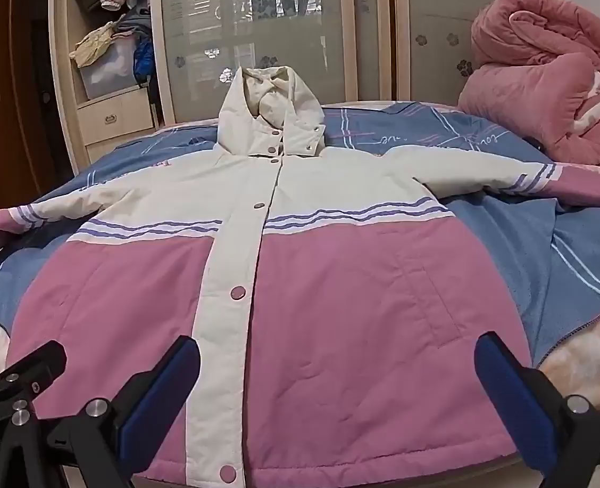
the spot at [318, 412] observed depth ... 22.7 centimeters
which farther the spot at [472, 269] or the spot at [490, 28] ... The spot at [490, 28]
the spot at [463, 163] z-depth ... 44.8 centimeters
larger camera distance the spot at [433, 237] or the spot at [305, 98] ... The spot at [305, 98]
